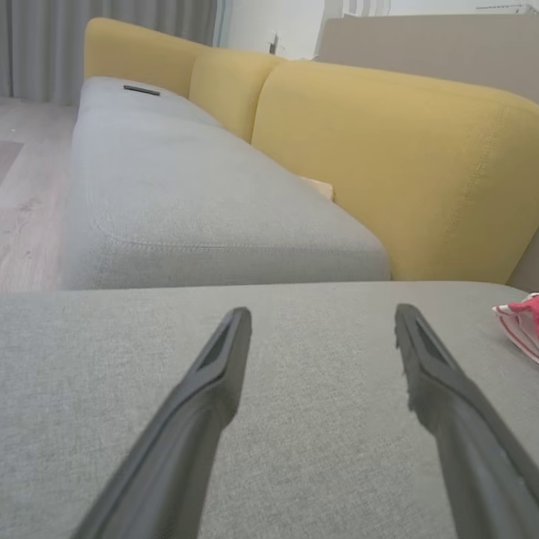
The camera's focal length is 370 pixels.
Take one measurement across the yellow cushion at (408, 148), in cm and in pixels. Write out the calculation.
Physical span ≈ 44.1 cm
Edge pixels: (391, 266), (419, 77)
Span in pixels = √((419 - 391)² + (266 - 77)²) = 191 px
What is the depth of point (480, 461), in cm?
6.0
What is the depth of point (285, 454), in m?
0.208
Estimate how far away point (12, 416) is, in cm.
18.7
